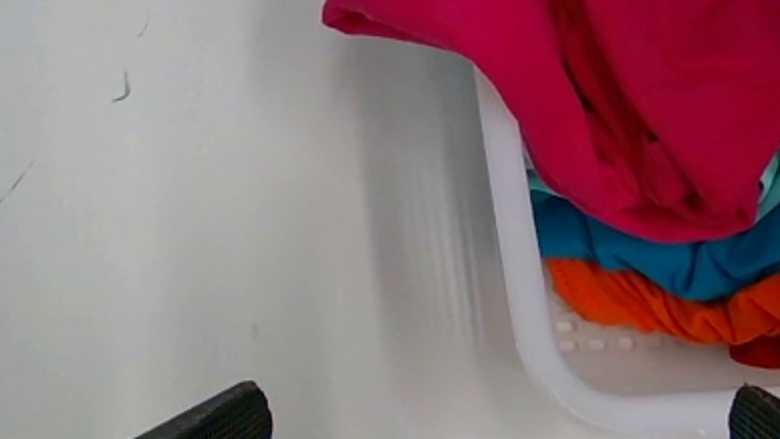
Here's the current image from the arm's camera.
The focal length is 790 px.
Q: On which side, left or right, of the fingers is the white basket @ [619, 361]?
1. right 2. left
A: 1.
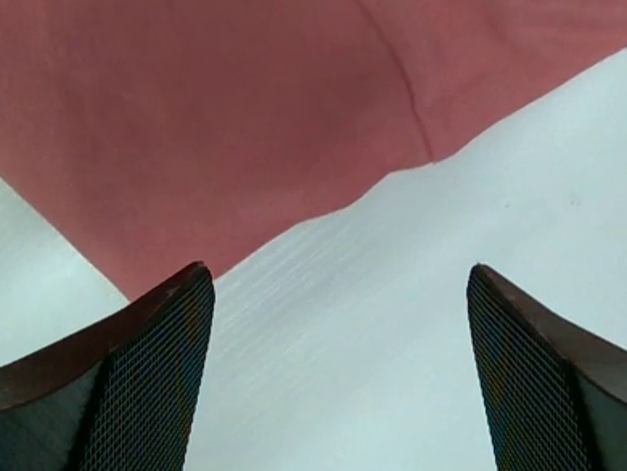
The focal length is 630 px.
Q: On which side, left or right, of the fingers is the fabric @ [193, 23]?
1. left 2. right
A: 1.
